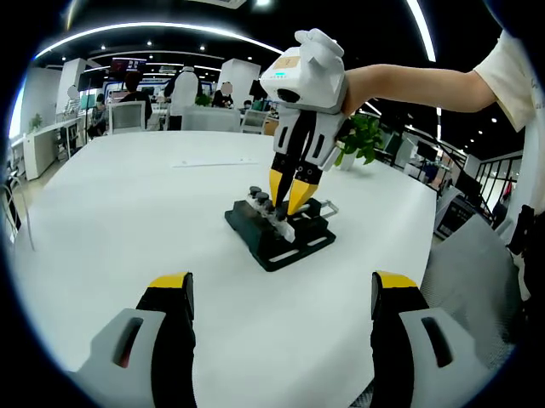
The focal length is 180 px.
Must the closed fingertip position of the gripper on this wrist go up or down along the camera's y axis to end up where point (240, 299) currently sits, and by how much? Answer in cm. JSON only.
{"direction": "down", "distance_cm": 5.2}

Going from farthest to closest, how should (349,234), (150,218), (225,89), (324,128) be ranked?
(225,89), (349,234), (150,218), (324,128)

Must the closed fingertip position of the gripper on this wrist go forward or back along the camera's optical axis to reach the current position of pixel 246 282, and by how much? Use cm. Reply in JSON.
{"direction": "forward", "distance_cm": 7.9}

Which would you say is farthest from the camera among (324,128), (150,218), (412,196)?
(412,196)

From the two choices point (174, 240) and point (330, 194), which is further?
point (330, 194)

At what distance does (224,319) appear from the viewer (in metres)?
0.144

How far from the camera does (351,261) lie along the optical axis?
267 mm

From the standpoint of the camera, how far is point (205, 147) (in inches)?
26.99

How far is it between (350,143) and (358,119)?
124 mm

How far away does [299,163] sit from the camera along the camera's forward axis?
22.0cm

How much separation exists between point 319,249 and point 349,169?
77.1 cm

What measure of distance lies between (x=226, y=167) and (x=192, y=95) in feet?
6.269

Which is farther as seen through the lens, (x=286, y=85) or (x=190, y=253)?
(x=190, y=253)

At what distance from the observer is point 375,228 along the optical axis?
0.393m

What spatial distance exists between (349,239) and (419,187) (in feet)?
4.455

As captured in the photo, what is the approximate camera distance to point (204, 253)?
0.716 feet

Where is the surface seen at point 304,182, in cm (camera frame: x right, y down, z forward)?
(2.9, -1.8, 20.1)

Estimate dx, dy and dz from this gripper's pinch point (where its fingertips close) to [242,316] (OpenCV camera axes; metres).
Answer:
(-0.040, 0.062, 0.037)

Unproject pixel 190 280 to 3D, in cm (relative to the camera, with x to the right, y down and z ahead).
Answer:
(-5.5, 5.2, 9.5)

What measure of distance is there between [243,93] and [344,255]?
200.79 inches

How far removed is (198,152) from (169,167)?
18.3 centimetres

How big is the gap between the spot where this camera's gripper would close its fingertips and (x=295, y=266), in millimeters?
128

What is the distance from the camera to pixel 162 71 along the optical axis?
353.2 centimetres

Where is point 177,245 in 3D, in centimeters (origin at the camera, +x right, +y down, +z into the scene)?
(-14.0, 6.5, 21.6)

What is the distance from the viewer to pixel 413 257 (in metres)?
0.301

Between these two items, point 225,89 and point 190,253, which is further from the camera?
point 225,89

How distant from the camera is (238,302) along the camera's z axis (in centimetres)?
16.8
